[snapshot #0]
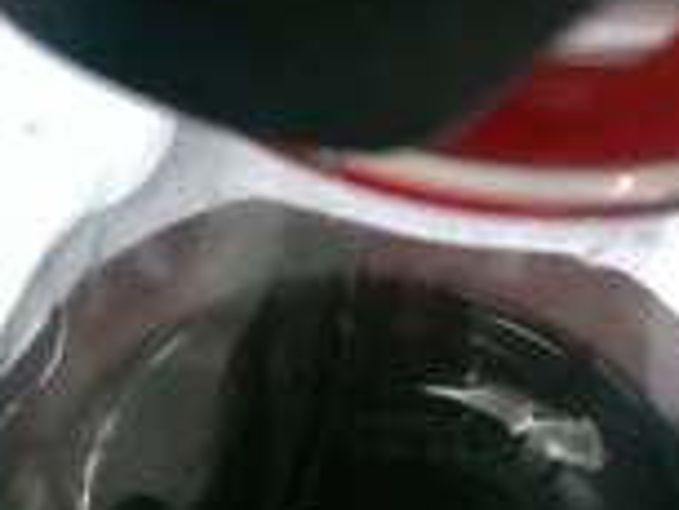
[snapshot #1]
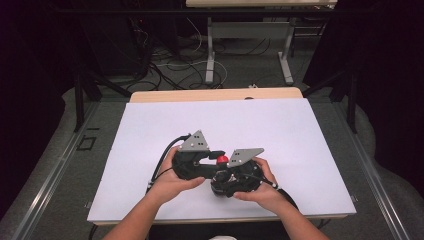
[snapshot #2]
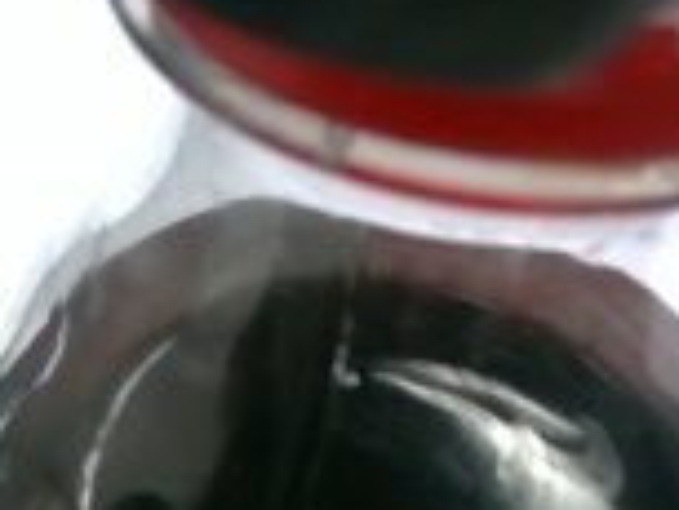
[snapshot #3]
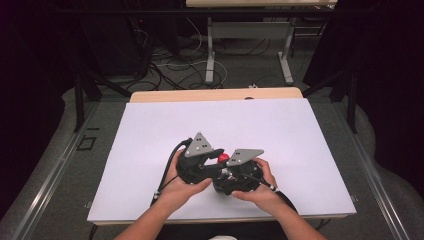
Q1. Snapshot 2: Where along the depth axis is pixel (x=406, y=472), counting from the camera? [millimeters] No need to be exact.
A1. I'd say 69 millimeters.

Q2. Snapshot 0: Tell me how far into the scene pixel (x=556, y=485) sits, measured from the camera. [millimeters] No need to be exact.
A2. The camera is 69 millimeters from pixel (x=556, y=485).

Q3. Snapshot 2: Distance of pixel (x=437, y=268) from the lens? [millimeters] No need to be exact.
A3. Close to 72 millimeters.

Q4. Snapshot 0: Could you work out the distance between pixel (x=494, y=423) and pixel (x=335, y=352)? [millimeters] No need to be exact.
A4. Around 13 millimeters.

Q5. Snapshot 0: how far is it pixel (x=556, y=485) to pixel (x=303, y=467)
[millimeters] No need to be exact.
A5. It's about 18 millimeters.

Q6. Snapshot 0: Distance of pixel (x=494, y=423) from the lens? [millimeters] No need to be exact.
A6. I'd estimate 69 millimeters.

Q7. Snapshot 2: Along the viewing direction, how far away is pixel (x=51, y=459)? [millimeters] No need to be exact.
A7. 74 millimeters from the camera.

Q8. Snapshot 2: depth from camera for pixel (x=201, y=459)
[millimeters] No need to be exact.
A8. Somewhere near 70 millimeters.

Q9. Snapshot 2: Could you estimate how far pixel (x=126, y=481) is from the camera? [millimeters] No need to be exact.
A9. The depth is 71 millimeters.

